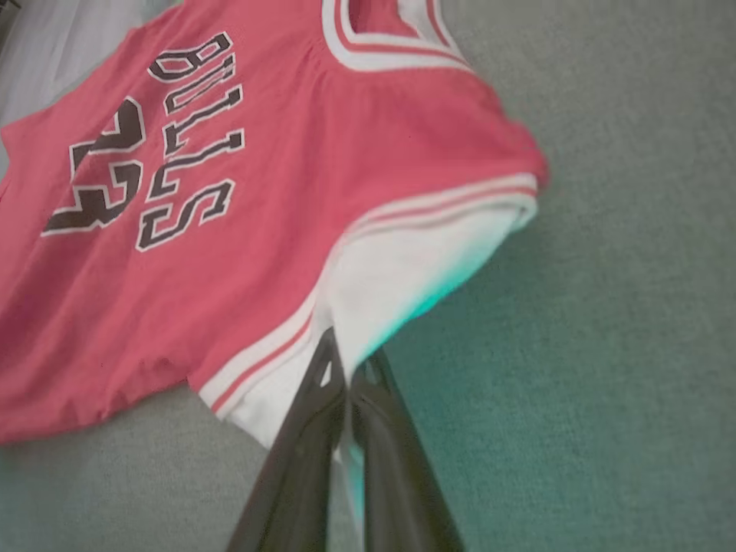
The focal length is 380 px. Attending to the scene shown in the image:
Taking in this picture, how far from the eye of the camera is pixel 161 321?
0.189 metres

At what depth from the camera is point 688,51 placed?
14.9 cm

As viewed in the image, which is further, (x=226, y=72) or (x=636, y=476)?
(x=226, y=72)

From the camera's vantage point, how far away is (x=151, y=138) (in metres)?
0.244

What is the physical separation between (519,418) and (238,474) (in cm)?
12.5

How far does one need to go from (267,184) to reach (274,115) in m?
0.042

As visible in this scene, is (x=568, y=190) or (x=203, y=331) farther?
(x=203, y=331)

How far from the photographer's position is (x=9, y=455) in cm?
22.5

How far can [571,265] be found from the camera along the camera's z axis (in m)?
0.140

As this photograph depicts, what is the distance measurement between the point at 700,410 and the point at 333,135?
17.2 cm

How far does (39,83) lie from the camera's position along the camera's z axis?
5.105 ft

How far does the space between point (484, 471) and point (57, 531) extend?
251 mm

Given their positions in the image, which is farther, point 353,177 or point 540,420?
point 353,177

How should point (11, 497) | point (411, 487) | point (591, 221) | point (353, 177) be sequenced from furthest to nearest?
1. point (11, 497)
2. point (353, 177)
3. point (591, 221)
4. point (411, 487)

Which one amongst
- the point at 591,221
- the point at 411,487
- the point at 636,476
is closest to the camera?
the point at 411,487

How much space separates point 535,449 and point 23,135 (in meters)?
0.474

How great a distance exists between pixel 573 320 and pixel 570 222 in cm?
3.6

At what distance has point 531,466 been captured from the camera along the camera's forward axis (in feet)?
0.421

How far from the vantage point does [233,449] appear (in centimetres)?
16.9

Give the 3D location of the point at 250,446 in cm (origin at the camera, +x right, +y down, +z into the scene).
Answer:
(-5.4, 7.9, 16.6)

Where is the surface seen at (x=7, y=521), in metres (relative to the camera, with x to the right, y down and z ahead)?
(-0.241, 0.163, 0.215)

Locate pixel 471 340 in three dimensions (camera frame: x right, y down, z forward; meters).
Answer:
(0.039, 0.024, 0.145)

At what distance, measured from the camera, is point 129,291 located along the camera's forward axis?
0.205 metres
